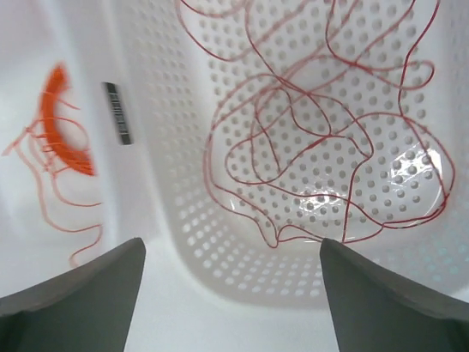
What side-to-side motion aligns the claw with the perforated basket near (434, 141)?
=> My estimate is 156mm to the right.
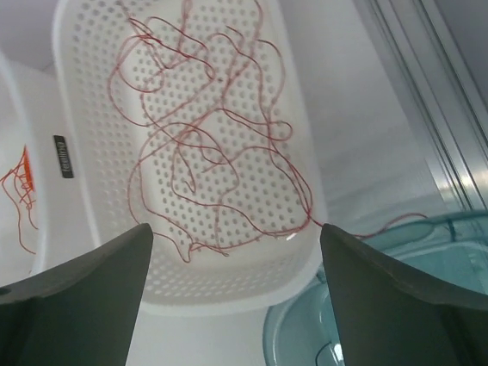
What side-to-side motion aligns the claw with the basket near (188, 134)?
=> My estimate is 54mm to the left.
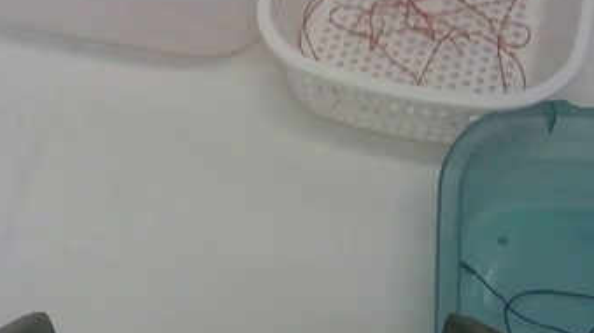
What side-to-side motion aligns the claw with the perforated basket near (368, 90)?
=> My estimate is 85mm to the right.
